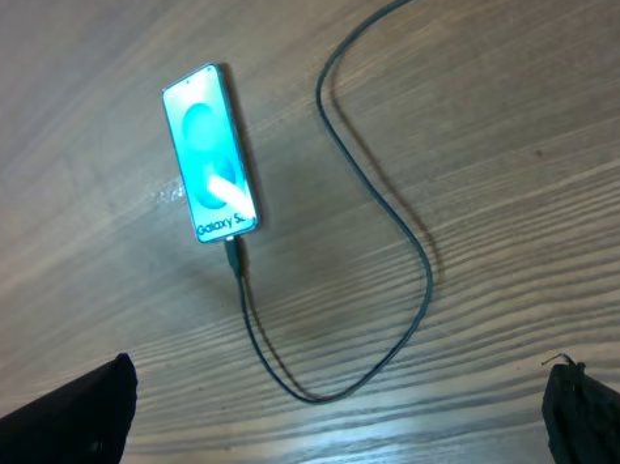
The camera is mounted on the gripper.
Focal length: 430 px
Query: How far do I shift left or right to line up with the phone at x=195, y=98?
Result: 12.9 centimeters left
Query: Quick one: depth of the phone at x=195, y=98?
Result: 36.9 centimeters
